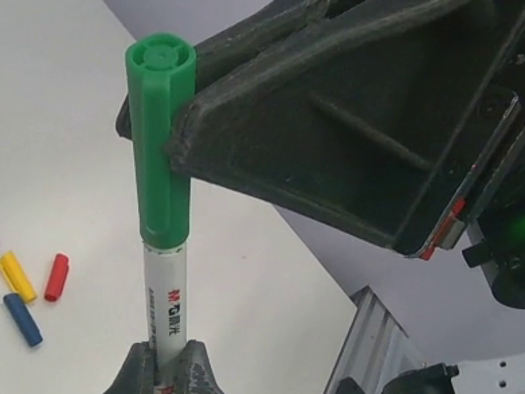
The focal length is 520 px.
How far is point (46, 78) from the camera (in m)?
0.544
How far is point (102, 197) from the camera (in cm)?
51.2
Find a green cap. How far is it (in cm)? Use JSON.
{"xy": [161, 59], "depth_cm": 9.0}
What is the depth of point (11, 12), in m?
0.563
